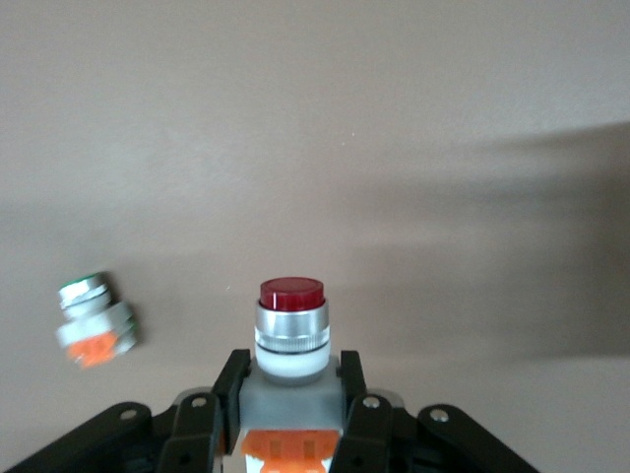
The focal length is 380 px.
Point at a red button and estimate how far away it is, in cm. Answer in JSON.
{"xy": [287, 295], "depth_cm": 13.2}
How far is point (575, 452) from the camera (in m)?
0.309
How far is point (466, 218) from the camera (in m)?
0.280
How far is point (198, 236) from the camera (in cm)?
28.8
